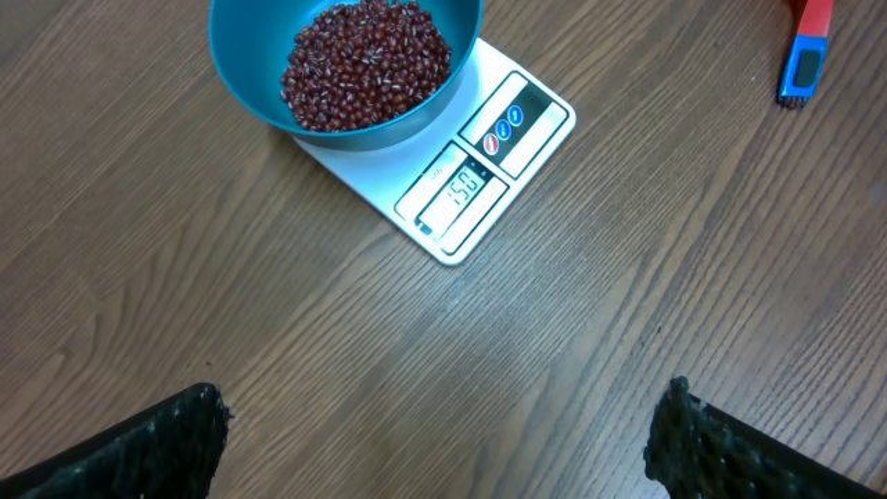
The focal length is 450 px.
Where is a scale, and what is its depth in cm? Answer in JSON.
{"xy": [441, 180], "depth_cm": 32.6}
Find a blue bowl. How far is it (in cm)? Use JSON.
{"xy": [254, 25], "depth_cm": 29.9}
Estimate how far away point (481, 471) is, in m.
0.305
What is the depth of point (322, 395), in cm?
32.2
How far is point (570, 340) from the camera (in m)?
0.317
